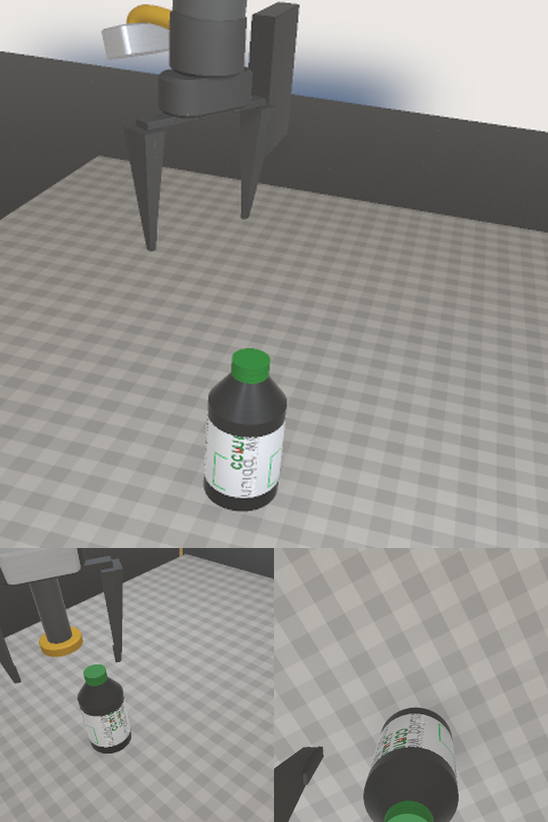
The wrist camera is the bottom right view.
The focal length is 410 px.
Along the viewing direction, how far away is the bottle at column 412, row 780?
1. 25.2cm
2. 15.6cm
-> 1. 25.2cm
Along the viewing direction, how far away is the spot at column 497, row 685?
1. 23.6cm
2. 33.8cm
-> 2. 33.8cm
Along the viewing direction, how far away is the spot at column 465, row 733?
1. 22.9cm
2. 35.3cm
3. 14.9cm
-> 2. 35.3cm
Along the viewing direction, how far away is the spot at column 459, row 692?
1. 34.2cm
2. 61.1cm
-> 1. 34.2cm
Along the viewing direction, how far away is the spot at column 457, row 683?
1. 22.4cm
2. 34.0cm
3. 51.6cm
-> 2. 34.0cm
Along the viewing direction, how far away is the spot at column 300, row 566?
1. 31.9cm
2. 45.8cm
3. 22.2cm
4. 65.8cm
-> 1. 31.9cm
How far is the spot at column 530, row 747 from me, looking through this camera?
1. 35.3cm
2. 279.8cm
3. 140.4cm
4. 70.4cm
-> 1. 35.3cm
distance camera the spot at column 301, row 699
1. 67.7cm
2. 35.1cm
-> 2. 35.1cm
